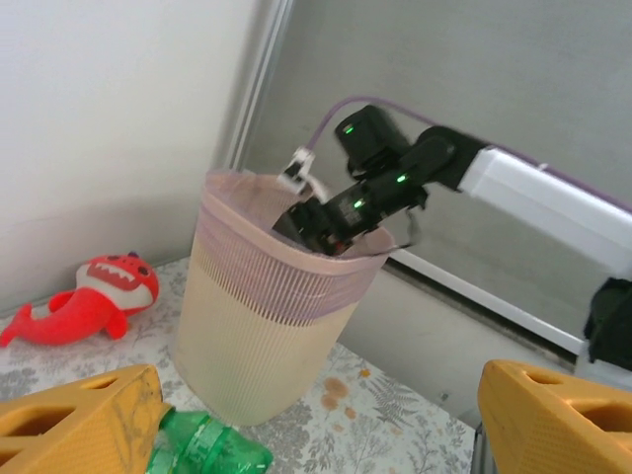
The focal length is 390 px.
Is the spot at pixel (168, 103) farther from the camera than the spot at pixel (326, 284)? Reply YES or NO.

YES

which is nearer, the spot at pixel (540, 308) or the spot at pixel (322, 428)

spot at pixel (322, 428)

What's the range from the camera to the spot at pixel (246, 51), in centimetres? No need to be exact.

84

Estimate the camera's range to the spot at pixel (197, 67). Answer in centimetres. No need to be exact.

74

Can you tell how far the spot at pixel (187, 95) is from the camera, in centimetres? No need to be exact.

75

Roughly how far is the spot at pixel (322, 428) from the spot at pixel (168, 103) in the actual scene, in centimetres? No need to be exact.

63

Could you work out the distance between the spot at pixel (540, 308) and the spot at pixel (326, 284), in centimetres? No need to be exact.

52

